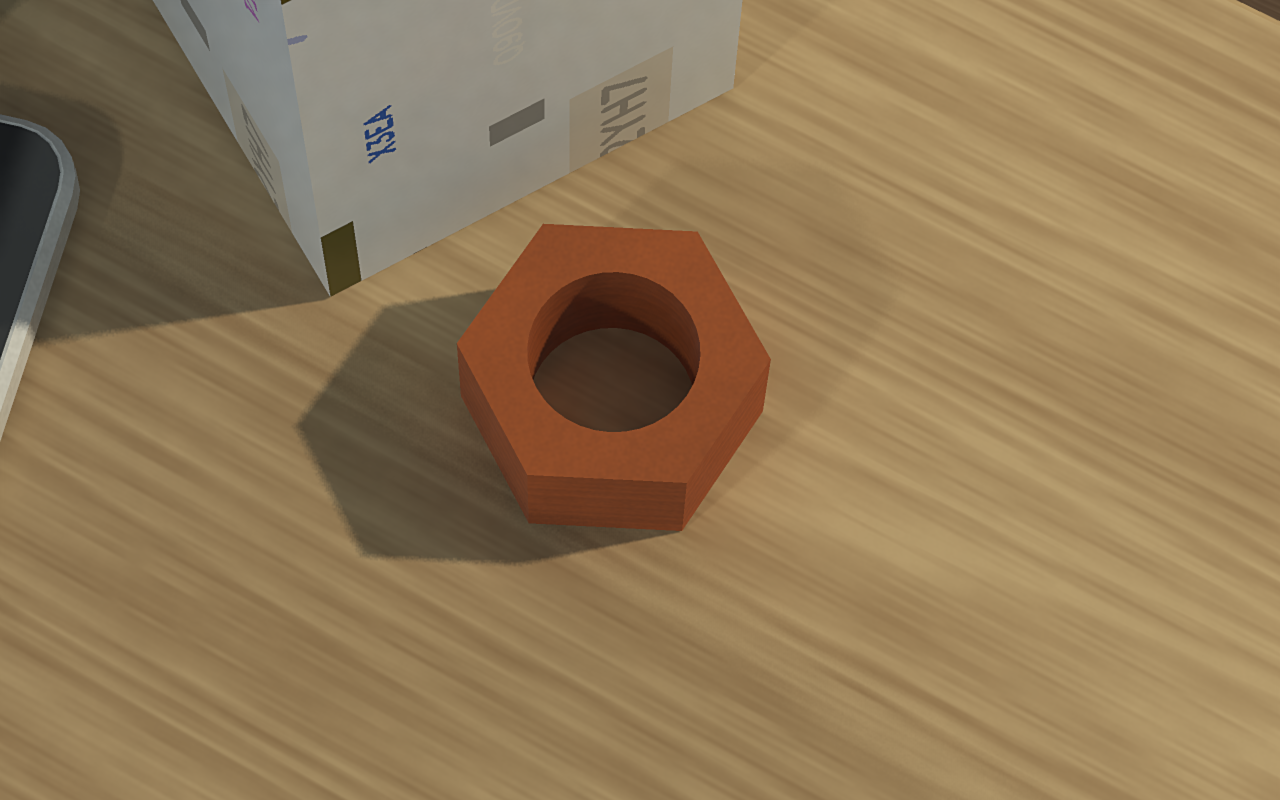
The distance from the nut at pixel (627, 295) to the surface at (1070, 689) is 85 mm.
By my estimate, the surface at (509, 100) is 458 mm from the camera.
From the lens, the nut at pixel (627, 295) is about 471 mm away.
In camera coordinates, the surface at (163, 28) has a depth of 500 mm.
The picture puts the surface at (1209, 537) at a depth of 473 mm.
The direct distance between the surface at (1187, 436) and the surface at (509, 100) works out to 112 mm.
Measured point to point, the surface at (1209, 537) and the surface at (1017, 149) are 67 mm apart.
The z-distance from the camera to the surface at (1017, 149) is 495 mm.
